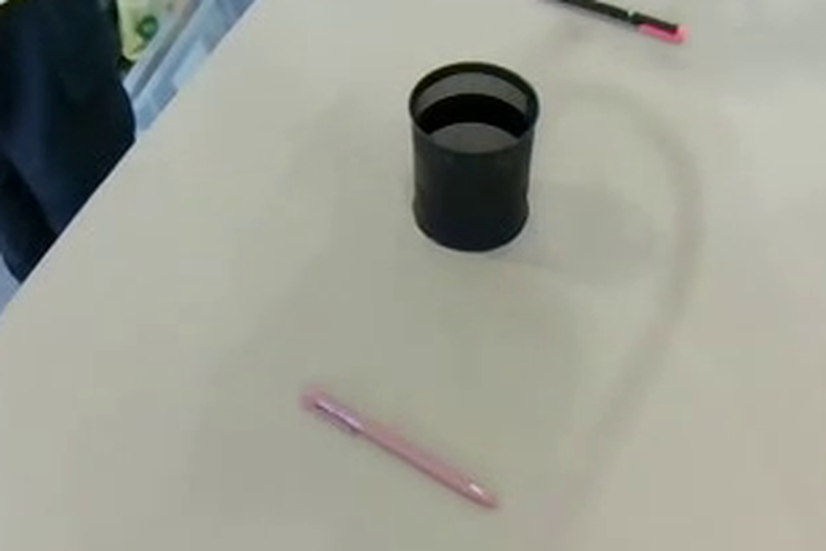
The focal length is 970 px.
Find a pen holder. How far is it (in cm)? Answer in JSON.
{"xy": [474, 108], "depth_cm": 62.2}
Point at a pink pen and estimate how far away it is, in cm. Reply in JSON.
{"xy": [322, 402], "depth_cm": 60.9}
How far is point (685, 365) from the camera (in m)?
0.588
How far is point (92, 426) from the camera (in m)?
0.627
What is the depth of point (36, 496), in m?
0.609
